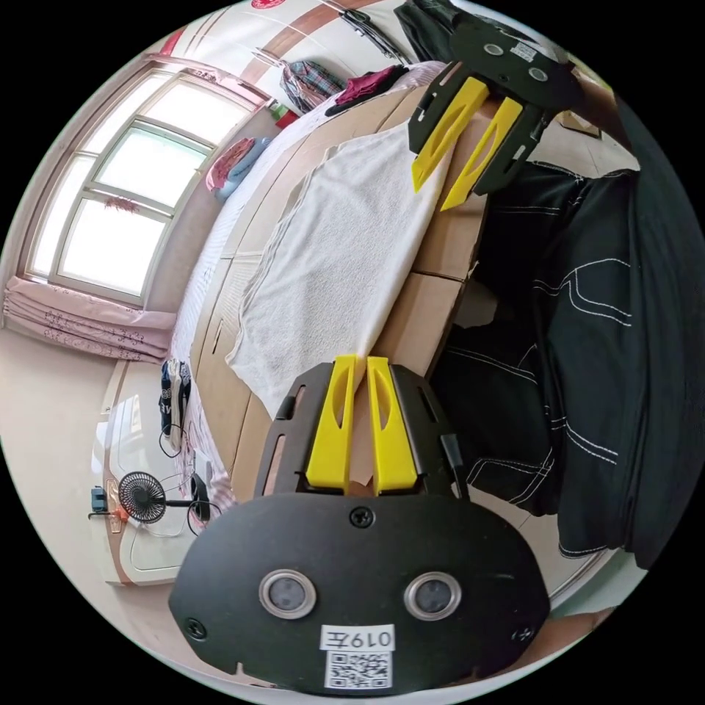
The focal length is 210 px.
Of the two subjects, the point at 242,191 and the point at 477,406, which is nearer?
the point at 477,406

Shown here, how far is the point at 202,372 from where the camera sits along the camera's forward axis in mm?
796

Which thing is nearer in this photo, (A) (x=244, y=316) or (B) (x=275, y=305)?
(B) (x=275, y=305)

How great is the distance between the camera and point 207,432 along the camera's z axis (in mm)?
685

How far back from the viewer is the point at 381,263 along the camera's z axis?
10.74 inches

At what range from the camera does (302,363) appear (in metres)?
0.331

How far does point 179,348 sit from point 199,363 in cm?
109.8

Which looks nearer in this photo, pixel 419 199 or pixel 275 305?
pixel 419 199

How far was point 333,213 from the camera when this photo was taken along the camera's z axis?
36.9 cm

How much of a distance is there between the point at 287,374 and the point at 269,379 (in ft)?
0.197

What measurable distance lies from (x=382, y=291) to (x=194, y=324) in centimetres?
154.3

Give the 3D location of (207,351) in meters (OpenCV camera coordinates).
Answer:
(-0.666, -0.025, 0.785)

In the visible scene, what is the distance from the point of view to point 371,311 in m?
0.266

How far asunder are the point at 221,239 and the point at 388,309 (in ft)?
5.954

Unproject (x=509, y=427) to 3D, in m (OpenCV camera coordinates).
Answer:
(0.195, 0.090, 0.212)

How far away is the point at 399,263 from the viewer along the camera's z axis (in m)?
0.252

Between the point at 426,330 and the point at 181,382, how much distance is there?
4.522 ft

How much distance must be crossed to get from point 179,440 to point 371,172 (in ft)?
5.144

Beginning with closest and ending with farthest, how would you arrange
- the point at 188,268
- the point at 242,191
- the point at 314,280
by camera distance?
the point at 314,280, the point at 242,191, the point at 188,268

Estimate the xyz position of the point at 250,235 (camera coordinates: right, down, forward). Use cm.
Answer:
(-44.2, -50.8, 71.2)

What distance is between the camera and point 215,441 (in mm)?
590

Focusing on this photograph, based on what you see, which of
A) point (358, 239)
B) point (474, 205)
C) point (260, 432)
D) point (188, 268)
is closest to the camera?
point (474, 205)

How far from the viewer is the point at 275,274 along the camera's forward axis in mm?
455
